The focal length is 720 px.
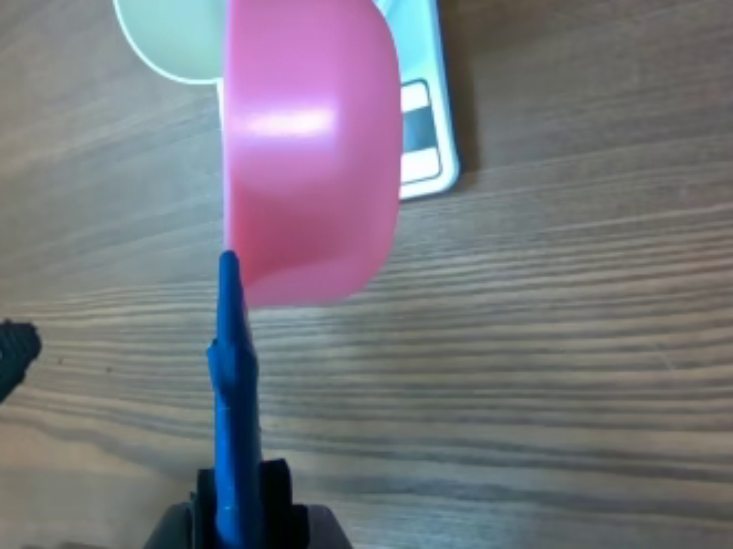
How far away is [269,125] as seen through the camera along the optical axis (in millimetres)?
128

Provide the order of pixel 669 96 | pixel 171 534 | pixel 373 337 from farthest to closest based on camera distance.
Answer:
pixel 373 337 → pixel 669 96 → pixel 171 534

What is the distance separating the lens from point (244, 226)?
5.10 inches

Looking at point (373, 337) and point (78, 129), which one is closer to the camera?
point (373, 337)

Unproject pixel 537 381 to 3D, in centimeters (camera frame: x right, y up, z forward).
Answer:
(8.9, -5.8, 40.2)

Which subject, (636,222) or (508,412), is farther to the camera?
(508,412)

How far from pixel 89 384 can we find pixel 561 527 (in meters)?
0.377

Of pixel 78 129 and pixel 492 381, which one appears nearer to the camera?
pixel 492 381

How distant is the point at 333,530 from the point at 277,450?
0.414 meters

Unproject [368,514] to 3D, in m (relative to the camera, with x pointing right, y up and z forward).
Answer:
(0.000, -0.150, 0.451)

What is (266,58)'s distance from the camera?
13.0cm

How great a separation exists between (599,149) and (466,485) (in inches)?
7.75

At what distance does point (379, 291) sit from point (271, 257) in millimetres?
314

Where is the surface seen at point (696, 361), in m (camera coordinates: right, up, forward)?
(0.154, -0.042, 0.367)

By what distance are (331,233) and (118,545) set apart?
522mm

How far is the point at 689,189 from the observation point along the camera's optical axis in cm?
36.7

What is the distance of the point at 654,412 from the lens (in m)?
0.376

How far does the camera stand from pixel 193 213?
51.5 cm

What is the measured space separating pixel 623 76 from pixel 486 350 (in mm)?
157

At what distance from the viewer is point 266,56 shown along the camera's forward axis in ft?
0.426

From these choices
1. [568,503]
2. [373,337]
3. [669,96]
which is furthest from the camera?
[373,337]

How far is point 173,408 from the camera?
1.733 ft

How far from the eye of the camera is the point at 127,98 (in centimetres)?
54.6
